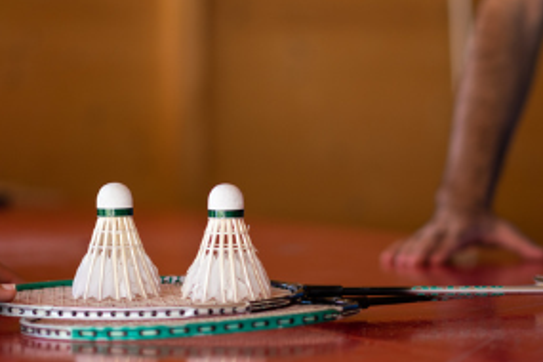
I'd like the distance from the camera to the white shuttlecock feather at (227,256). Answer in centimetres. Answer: About 128.3 cm.
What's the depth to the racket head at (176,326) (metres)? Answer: About 1.222 m.
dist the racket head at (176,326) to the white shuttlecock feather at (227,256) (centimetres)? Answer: About 8.3 cm.
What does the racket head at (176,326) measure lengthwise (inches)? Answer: About 8.8 in.
